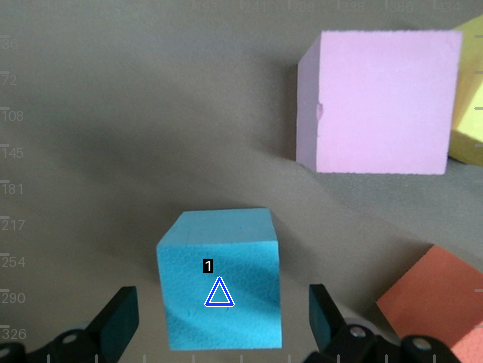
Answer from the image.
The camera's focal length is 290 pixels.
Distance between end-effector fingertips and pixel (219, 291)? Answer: Approximately 26mm
